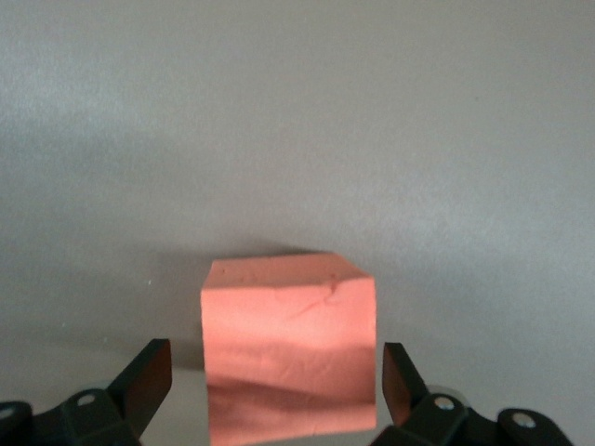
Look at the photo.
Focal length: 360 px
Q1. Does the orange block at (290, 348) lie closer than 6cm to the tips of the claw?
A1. Yes

